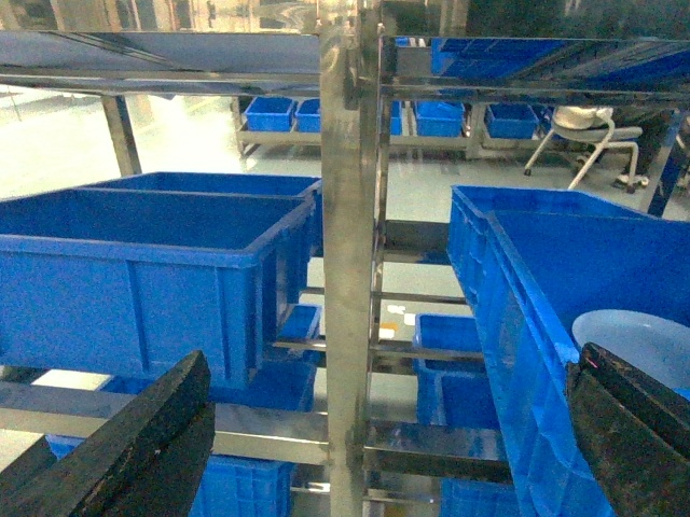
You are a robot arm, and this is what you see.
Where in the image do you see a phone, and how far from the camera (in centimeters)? The camera can't see the phone from here.
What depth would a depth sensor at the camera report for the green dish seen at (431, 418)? This photo doesn't show any green dish.
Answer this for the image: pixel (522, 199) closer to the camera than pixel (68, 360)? nope
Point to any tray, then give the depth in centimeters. (636, 333), 63.8 cm
